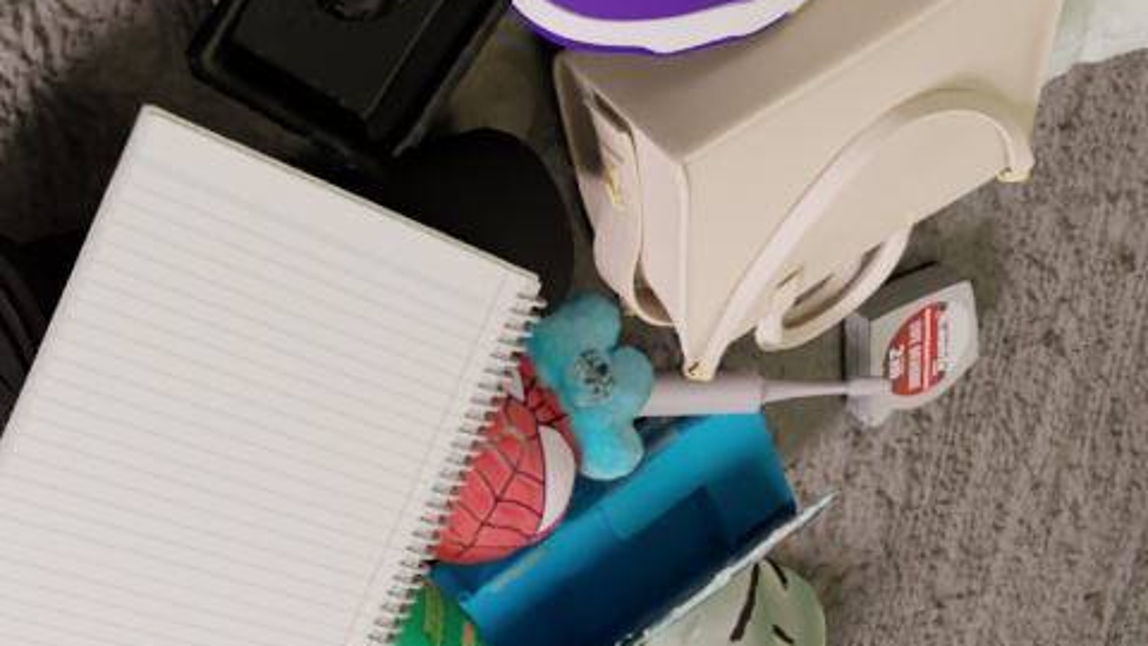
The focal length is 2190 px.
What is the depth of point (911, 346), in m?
0.950
